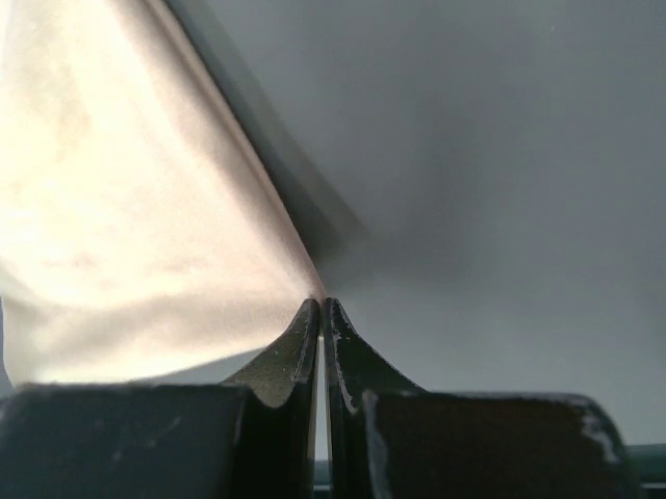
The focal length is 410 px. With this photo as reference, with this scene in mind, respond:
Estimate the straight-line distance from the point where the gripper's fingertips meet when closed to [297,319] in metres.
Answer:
0.030

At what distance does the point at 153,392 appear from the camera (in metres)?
0.034

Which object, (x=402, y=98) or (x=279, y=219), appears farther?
(x=279, y=219)

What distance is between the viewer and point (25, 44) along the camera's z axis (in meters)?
0.164

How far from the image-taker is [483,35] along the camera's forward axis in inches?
4.45

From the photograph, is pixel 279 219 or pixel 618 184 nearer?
pixel 618 184

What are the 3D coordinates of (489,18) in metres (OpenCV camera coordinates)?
(0.043, -0.065, 0.111)

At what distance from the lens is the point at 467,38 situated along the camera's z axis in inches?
4.52

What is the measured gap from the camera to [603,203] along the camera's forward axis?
11.8cm

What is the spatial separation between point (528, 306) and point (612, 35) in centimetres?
8.3

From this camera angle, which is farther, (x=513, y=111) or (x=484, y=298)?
(x=484, y=298)

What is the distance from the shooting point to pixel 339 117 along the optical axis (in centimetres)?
14.0

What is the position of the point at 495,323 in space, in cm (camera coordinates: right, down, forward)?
(5.9, 2.6, 14.8)

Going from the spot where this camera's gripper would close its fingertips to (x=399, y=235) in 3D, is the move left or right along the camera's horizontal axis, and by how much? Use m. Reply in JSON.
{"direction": "right", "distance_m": 0.028}

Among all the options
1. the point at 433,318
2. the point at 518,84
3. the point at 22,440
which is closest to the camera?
the point at 22,440

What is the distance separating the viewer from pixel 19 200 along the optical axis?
201mm

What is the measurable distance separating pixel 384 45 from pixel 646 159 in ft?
0.266

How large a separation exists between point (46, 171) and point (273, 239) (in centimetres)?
12.3

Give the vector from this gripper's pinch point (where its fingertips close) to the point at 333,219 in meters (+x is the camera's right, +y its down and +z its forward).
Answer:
(0.004, -0.033, 0.008)

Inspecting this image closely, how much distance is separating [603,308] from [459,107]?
7.9cm

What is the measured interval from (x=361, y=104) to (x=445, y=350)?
3.88 inches

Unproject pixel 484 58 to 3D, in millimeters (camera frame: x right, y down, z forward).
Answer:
(43, -55, 115)

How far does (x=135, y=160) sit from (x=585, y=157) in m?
0.164

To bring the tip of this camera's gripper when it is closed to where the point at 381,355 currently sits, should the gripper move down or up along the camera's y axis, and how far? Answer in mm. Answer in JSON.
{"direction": "down", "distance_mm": 24}

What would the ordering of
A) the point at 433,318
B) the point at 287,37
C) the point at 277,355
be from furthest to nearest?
the point at 433,318 → the point at 287,37 → the point at 277,355

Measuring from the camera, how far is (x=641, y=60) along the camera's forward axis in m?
0.101

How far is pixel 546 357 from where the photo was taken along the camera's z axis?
14.5 centimetres
